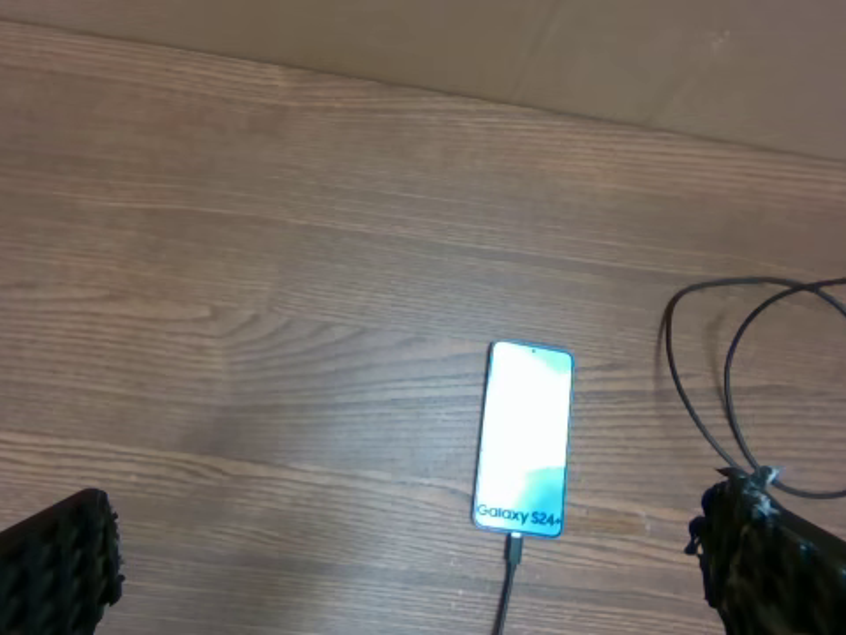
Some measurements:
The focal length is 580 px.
> How wide is the phone at (526, 413) from the gripper's point of view?
A. 5.6 inches
B. 2.9 inches
C. 10.8 inches
D. 1.5 inches
B.
> Give me the longest visible dimension of the phone at (526, 413).
A. 13.7 inches
B. 6.3 inches
B.
